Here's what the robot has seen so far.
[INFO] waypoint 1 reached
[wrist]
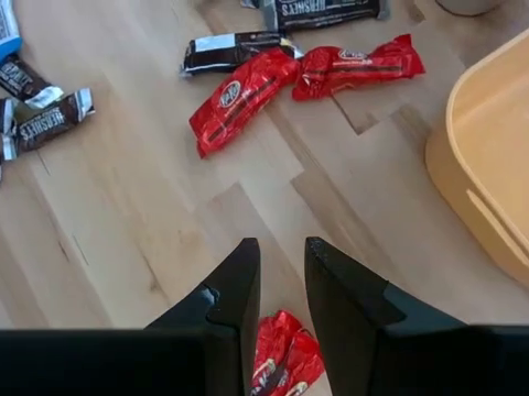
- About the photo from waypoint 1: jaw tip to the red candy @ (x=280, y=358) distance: 14 cm
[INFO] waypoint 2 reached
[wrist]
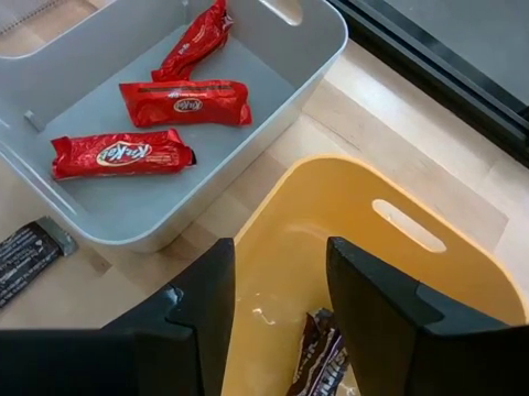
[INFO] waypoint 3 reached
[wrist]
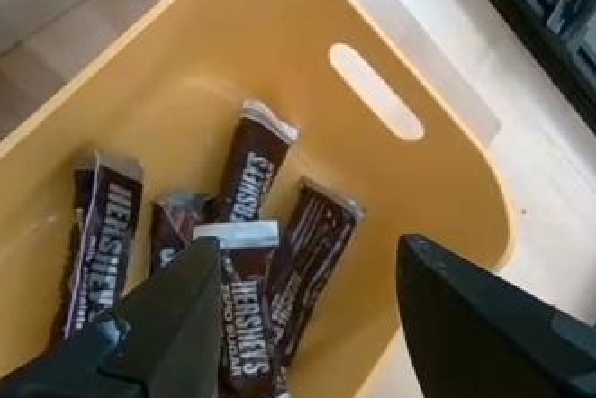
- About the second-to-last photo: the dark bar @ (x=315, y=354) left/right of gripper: right
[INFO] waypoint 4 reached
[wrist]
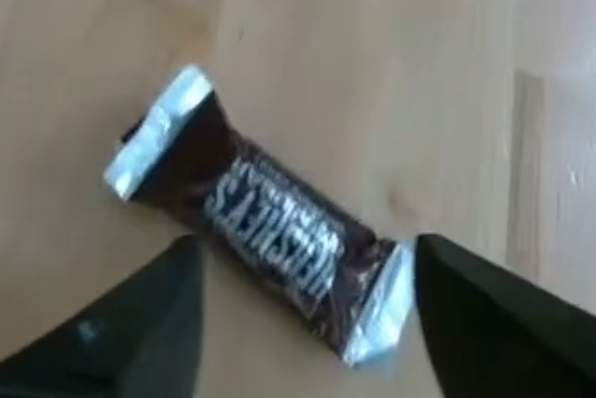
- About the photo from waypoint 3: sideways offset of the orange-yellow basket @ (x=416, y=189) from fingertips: right: 5 cm
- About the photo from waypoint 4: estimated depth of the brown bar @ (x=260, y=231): 13 cm
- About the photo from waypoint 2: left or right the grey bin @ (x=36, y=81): left
